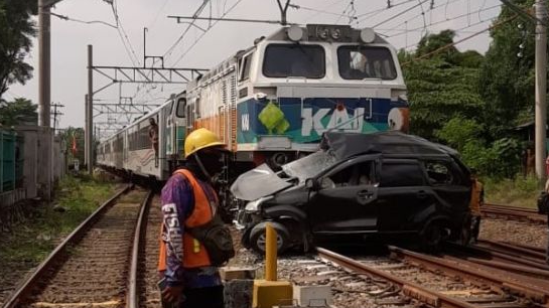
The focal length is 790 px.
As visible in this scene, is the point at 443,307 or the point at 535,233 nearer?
the point at 443,307

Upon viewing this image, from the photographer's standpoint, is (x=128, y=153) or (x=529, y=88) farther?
(x=128, y=153)

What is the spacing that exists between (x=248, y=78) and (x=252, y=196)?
2.90m

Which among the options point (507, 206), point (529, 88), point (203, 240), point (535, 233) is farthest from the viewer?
point (529, 88)

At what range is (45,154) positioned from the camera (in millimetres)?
22191

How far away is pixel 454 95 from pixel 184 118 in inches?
721

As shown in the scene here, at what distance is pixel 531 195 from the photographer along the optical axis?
21532 mm

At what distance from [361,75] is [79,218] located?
8373mm

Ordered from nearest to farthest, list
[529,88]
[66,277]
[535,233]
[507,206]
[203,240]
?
[203,240], [66,277], [535,233], [507,206], [529,88]

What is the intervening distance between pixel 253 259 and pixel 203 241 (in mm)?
6752

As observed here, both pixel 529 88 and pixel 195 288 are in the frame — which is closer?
pixel 195 288

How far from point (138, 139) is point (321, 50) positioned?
66.0 feet

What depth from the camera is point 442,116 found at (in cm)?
3655

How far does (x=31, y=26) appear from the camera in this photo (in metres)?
39.1

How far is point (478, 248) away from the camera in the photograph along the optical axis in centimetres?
1208

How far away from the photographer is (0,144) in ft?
53.8

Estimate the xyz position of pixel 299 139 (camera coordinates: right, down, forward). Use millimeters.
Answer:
(419, -243, 13118)

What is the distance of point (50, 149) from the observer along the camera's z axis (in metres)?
23.0

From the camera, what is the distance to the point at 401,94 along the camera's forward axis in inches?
536

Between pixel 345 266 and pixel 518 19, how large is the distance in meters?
22.9

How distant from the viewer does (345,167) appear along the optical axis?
11.3 metres

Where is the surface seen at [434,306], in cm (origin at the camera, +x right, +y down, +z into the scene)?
(157, 150, 773)

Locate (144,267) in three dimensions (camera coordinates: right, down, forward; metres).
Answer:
(-1.81, 1.58, 11.07)
